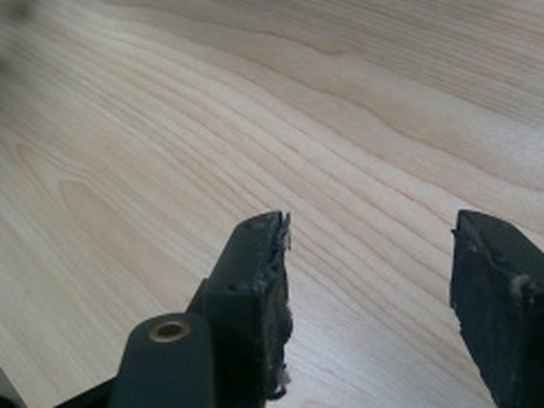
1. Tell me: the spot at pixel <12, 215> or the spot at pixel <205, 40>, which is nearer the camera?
the spot at pixel <205, 40>
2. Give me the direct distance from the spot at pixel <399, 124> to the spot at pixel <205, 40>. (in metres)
~0.115m
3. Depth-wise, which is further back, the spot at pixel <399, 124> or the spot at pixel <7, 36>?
the spot at pixel <7, 36>
